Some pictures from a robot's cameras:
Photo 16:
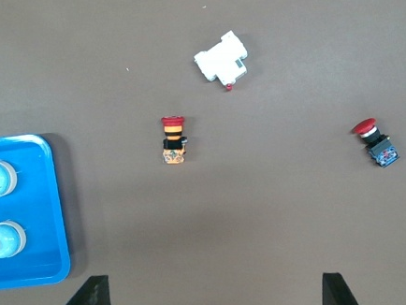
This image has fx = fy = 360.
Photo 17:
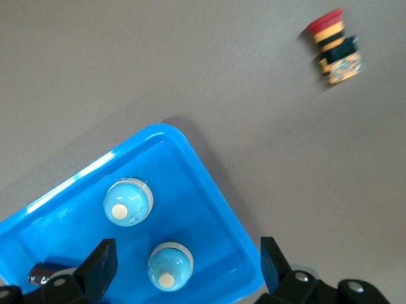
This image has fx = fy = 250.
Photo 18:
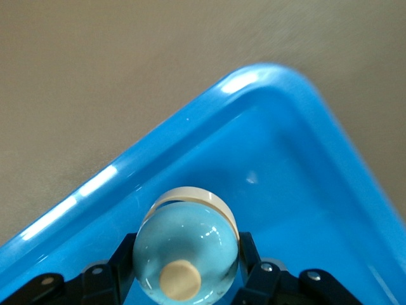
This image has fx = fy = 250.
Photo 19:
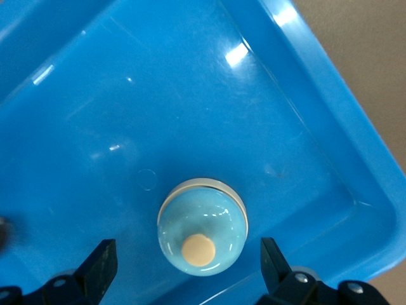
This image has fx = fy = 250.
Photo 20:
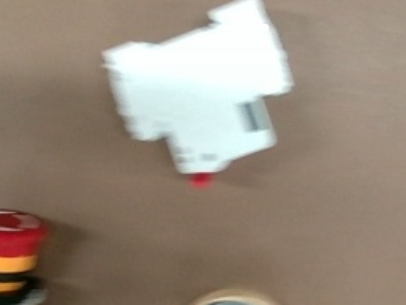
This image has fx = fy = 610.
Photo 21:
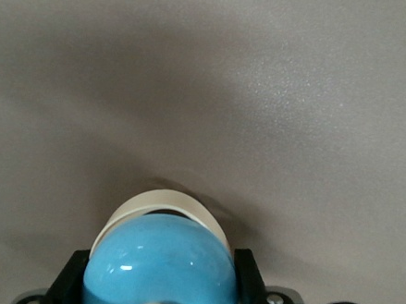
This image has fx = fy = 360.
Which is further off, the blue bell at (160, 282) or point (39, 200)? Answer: Point (39, 200).
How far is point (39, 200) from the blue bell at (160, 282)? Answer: 2.8 inches.
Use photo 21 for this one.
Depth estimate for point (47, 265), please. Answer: 6.4 inches.
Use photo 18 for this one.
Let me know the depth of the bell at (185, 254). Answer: 4.6 inches.
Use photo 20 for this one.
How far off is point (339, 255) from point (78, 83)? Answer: 6.5 inches.
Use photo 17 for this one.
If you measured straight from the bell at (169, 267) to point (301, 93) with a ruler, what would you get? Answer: 11.2 inches.
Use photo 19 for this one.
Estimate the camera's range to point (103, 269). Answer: 5.1 inches.
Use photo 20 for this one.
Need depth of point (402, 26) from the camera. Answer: 12.2 inches.
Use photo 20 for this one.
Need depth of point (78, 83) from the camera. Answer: 13.0 inches.
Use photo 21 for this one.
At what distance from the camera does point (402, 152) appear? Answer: 6.1 inches.
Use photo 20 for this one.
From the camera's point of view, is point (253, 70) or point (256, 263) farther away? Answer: Point (256, 263).
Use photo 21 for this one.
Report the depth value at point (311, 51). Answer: 5.6 inches.
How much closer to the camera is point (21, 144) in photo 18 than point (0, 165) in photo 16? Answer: 18.5 inches.
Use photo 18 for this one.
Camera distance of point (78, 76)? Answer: 6.8 inches.
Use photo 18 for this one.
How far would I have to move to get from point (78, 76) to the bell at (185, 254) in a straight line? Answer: 5.5 inches.
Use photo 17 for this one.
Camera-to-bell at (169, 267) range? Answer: 12.6 inches.
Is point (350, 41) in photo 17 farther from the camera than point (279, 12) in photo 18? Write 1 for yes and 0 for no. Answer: 1
